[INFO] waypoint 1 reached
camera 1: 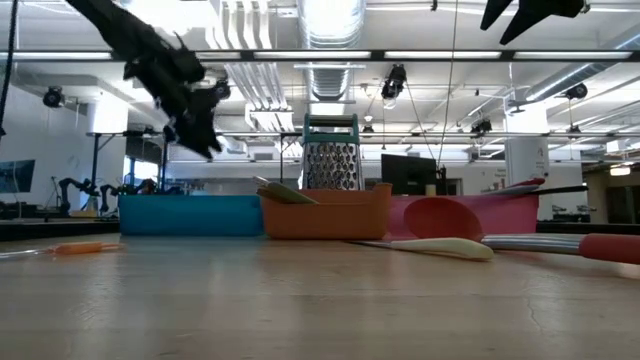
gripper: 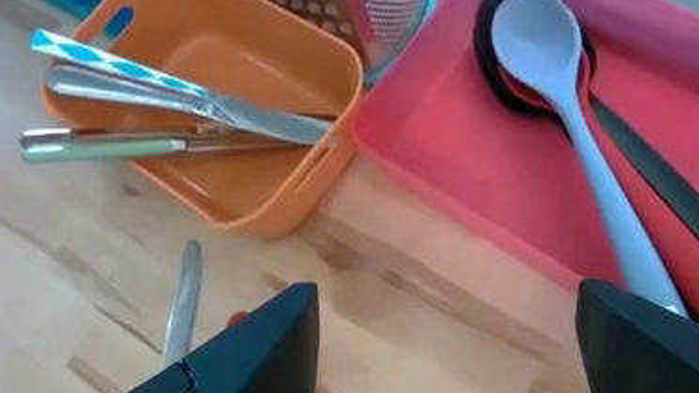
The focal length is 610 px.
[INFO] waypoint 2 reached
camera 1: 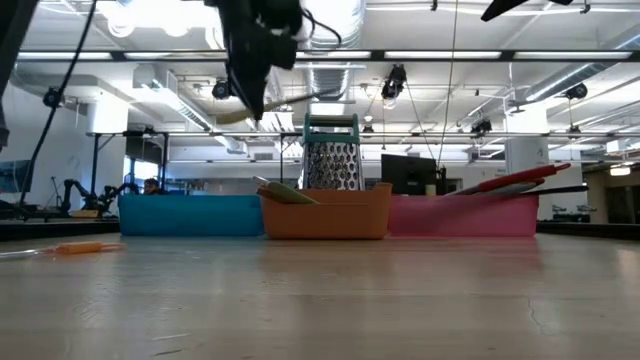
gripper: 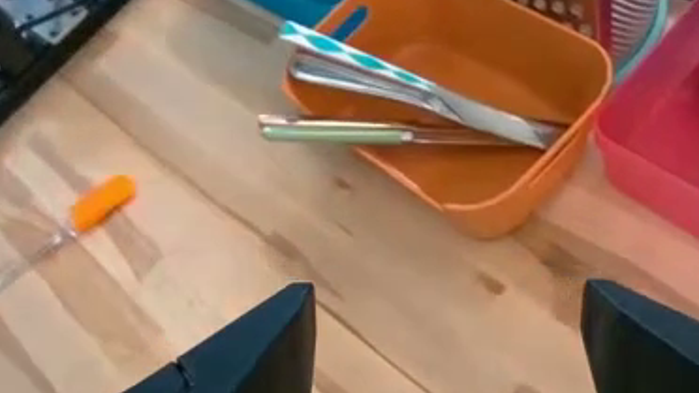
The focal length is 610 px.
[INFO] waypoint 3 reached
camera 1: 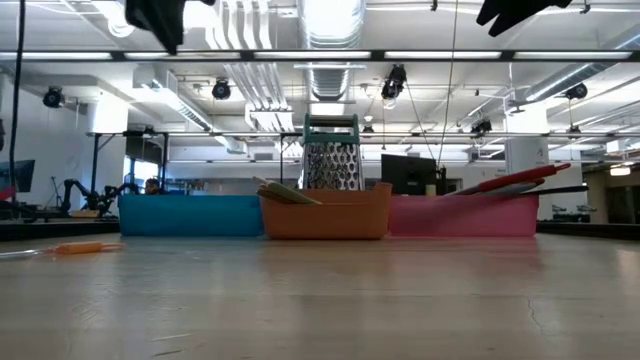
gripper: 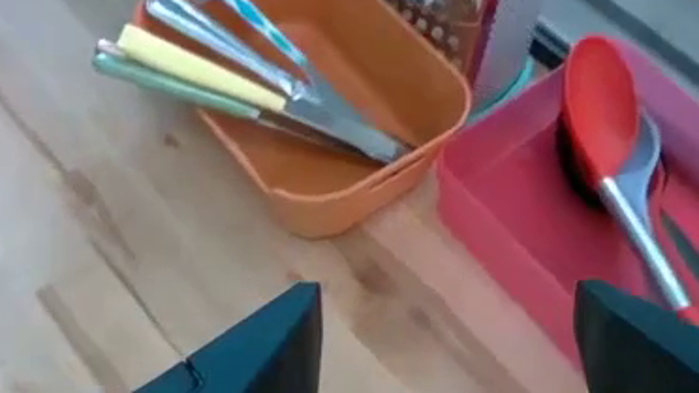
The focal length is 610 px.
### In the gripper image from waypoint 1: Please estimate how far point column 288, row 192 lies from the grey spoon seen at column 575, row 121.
The estimated distance from the grey spoon seen at column 575, row 121 to point column 288, row 192 is 0.182 meters.

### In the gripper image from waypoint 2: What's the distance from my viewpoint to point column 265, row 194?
Measured from the camera, point column 265, row 194 is 0.505 meters away.

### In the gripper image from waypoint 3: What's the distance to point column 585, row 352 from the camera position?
From where the picture was taken, point column 585, row 352 is about 0.100 meters away.

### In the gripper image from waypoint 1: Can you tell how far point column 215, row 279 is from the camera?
The camera's distance to point column 215, row 279 comes out to 0.446 meters.

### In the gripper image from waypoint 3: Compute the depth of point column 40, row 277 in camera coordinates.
Point column 40, row 277 has a depth from the camera of 0.399 meters.

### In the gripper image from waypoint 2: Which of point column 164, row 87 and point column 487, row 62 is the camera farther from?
Of point column 164, row 87 and point column 487, row 62, the more distant from the viewpoint is point column 164, row 87.

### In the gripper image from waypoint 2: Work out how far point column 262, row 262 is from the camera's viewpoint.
Point column 262, row 262 has a depth from the camera of 0.475 meters.

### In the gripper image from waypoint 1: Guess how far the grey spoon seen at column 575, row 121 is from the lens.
The camera sees the grey spoon seen at column 575, row 121 at a depth of 0.367 meters.

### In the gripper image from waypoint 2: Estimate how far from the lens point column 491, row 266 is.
The estimated depth of point column 491, row 266 from the camera is 0.412 meters.

